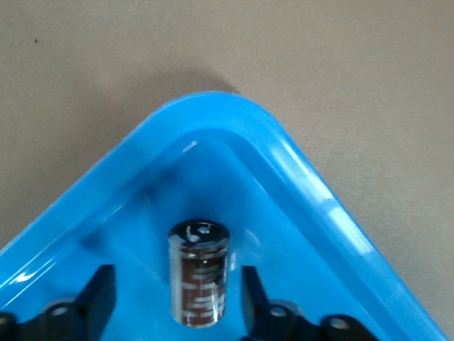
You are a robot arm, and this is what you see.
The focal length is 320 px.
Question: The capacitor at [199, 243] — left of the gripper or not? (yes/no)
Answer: no

